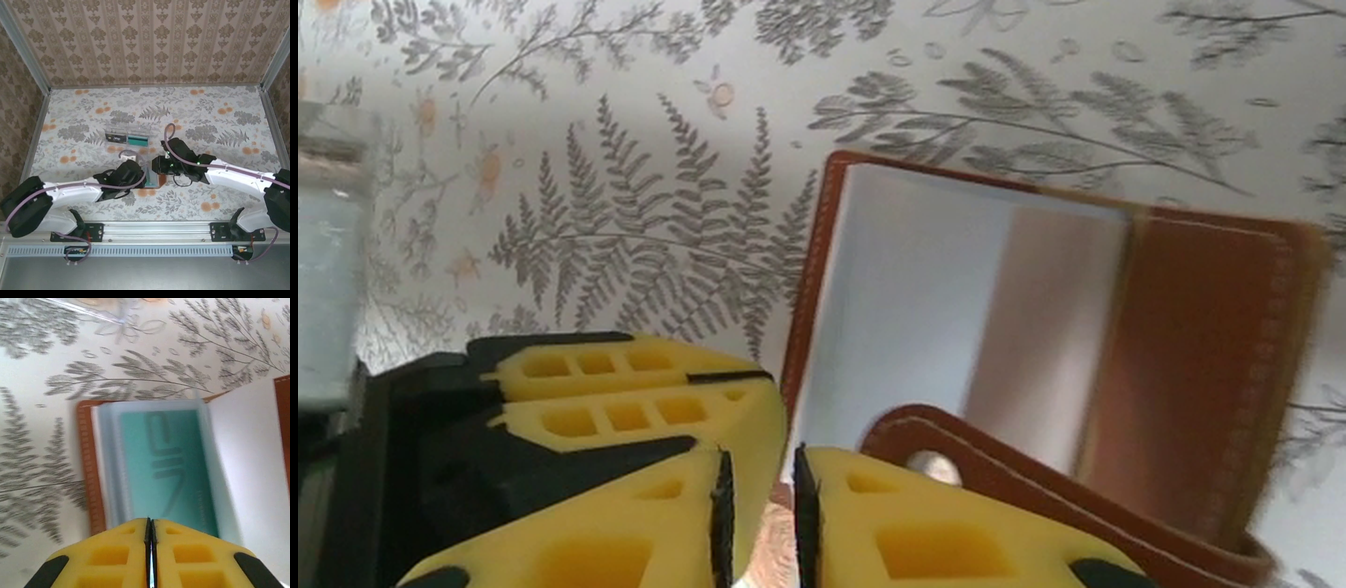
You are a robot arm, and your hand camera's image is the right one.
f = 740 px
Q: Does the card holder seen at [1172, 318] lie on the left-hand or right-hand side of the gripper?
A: Right.
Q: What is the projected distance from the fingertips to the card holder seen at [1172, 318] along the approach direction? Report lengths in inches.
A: 2.4 in.
